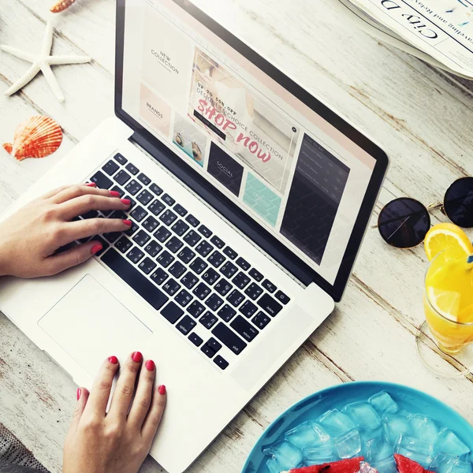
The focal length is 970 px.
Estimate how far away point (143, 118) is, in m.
1.052
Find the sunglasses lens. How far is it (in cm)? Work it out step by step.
Position in the image: (404, 222)
Edge pixels: (379, 231), (428, 214)
Size in pixels = sqrt((428 - 379)^2 + (231 - 214)^2) = 52 px
Real size: about 5.6 cm
Distance = focal length * real size / size in pixels = 970 * 5.6 / 52 = 104.5 cm
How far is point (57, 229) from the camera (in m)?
1.030
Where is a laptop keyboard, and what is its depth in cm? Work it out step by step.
Position in the image: (184, 266)
Edge pixels: (94, 175), (255, 337)
Size in pixels = sqrt((255 - 94)^2 + (337 - 175)^2) = 228 px
Real size: about 24.1 cm
Distance = focal length * real size / size in pixels = 970 * 24.1 / 228 = 102.5 cm
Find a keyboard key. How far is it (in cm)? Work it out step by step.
Position in the image: (135, 279)
Edge pixels: (105, 253), (163, 304)
Size in pixels = sqrt((163 - 105)^2 + (304 - 253)^2) = 77 px
Real size: about 8.2 cm
Distance = focal length * real size / size in pixels = 970 * 8.2 / 77 = 103.3 cm
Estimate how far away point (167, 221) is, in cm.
104.2
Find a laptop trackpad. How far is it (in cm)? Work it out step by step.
Position in the image: (94, 325)
Edge pixels: (50, 309), (143, 344)
Size in pixels = sqrt((143 - 50)^2 + (344 - 309)^2) = 99 px
Real size: about 10.4 cm
Distance = focal length * real size / size in pixels = 970 * 10.4 / 99 = 101.9 cm
